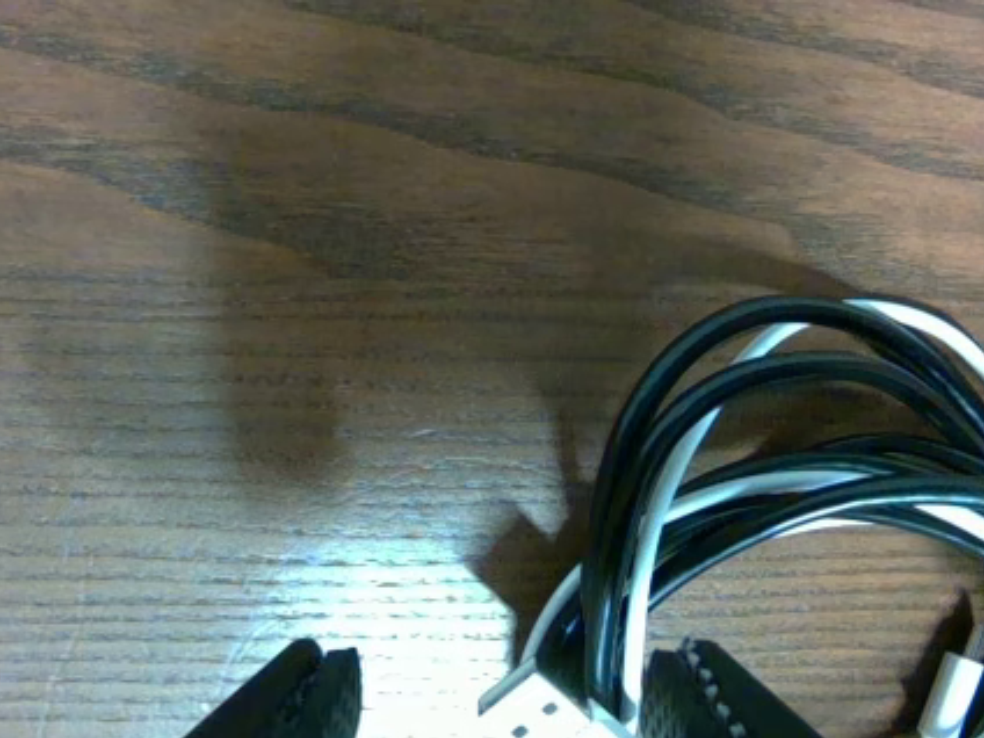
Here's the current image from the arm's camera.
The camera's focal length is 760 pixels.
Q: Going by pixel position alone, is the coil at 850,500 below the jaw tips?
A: no
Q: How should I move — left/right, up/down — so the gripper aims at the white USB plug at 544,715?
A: right 0.6 centimetres, down 1.7 centimetres
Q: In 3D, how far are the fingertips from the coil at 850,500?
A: approx. 6.3 centimetres
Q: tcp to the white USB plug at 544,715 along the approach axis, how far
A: approx. 1.1 centimetres
